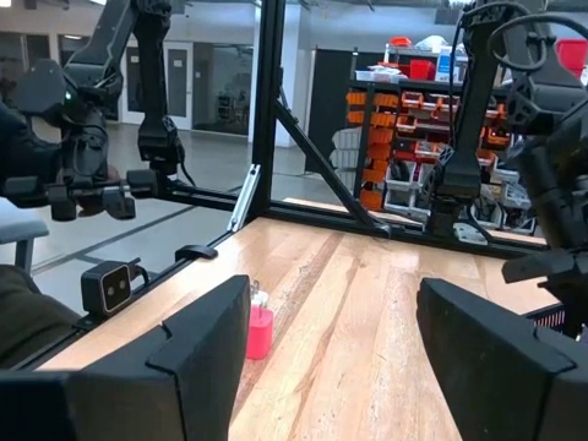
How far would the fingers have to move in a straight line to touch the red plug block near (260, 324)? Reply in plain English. Measured from the fingertips, the red plug block near (260, 324) is 29.0 cm away.
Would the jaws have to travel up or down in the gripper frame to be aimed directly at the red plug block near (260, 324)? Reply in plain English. For pointing at the red plug block near (260, 324), the required vertical shift in the end effector's frame is down.
